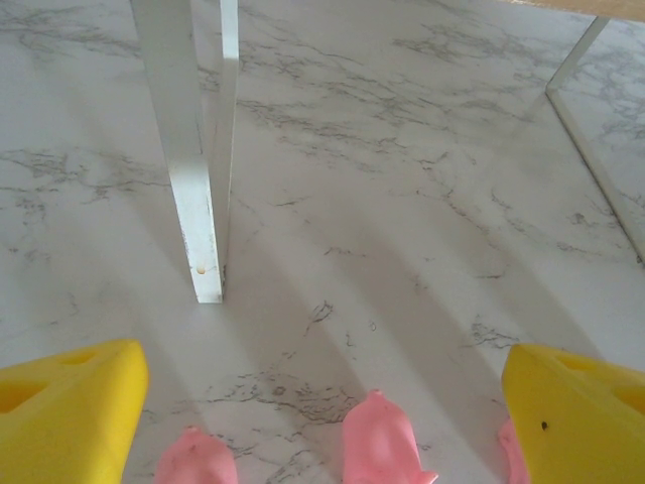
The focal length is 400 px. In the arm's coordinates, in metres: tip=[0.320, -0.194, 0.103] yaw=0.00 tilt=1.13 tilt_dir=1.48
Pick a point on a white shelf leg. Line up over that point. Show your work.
White shelf leg: pixel (191, 161)
Where the gripper would land: (283, 427)
Gap right in the image ≈ -0.042 m
Gap up in the image ≈ 0.056 m
Image right, in the arm's axes = (cos(yaw), sin(yaw)) = (cos(0.00), sin(0.00)) = (1.000, 0.000)
Image up, in the arm's axes = (-sin(yaw), cos(yaw)) = (0.000, 1.000)
Move = gap right * image right + gap up * image up = -0.042 * (1.000, 0.000) + 0.056 * (0.000, 1.000) = (-0.042, 0.056) m
Target = tip + move = (0.320, -0.194) + (-0.042, 0.056) = (0.278, -0.138) m
Length of the move = sqrt((-0.042)^2 + 0.056^2) = 0.070 m
Lined up to begin with (within 0.02 m)? 0.070 >= 0.02, so no
